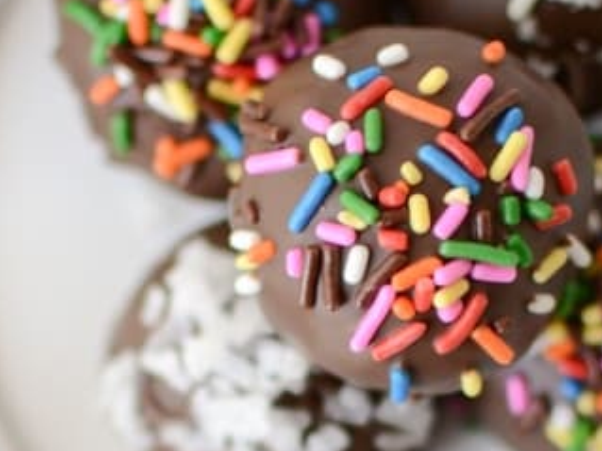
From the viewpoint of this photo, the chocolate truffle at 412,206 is 25.0 cm away.
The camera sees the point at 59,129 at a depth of 31.0 cm.
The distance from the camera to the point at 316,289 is 25.4 cm.
